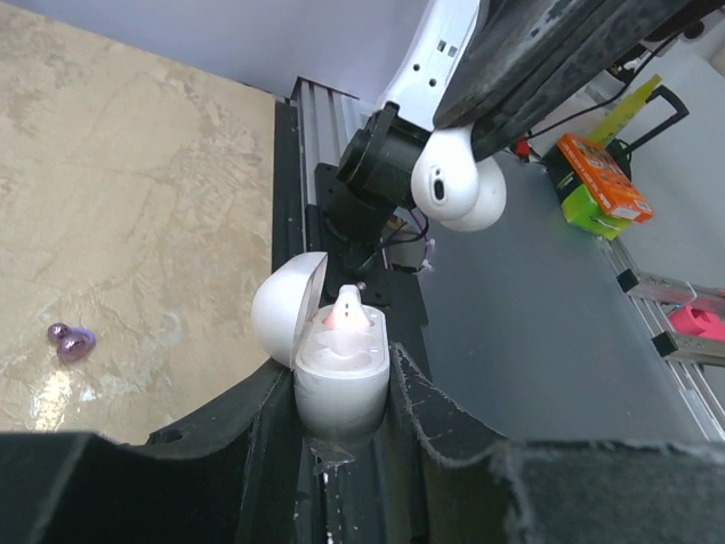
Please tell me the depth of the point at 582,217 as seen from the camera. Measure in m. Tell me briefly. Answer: Its depth is about 0.729 m.
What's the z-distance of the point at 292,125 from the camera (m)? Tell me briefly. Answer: Approximately 0.615 m.
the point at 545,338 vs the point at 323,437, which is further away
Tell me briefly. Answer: The more distant is the point at 545,338.
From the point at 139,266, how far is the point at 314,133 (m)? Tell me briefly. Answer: My estimate is 0.314 m.
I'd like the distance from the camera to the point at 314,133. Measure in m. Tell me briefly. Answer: Depth: 0.597 m.
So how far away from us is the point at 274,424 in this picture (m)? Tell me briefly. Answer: The camera is 0.082 m from the point at 274,424.
